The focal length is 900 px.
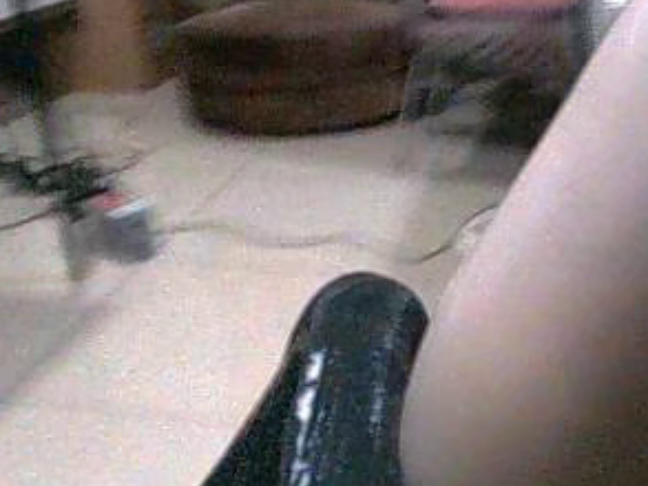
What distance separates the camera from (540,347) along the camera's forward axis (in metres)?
0.057

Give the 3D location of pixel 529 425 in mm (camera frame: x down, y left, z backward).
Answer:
(12, -13, -58)

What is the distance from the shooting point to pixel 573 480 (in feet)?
0.188

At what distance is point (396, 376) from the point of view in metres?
0.072

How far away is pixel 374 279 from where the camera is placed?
9.2cm

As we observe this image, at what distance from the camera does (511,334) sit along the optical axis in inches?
2.30

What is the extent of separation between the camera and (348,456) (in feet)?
0.206

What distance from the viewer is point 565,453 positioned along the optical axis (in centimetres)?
5.7

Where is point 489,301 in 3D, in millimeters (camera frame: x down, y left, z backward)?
(4, -11, -60)

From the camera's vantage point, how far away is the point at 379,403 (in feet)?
0.223

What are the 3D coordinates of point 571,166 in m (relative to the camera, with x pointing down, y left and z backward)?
(-0.005, -0.016, -0.057)

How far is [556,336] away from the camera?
56mm
